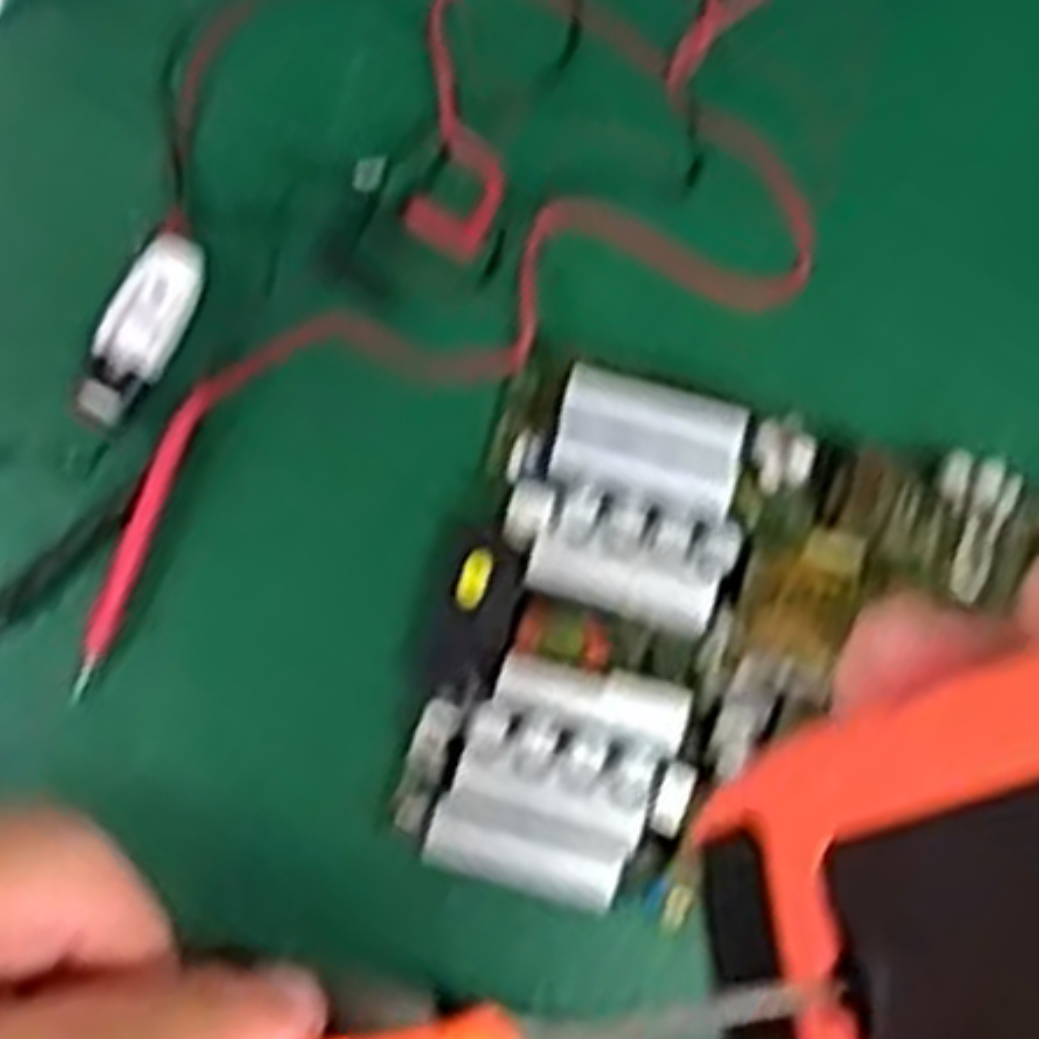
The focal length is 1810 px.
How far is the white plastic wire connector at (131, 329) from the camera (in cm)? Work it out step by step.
Edge pixels: (188, 236), (94, 426)
Actual span ≈ 8.5 cm
Span in pixels = √((188 - 94)² + (426 - 236)²) = 212 px
Depth = focal length · actual span / span in pixels = 1810 · 8.5 / 212 = 72.6 cm
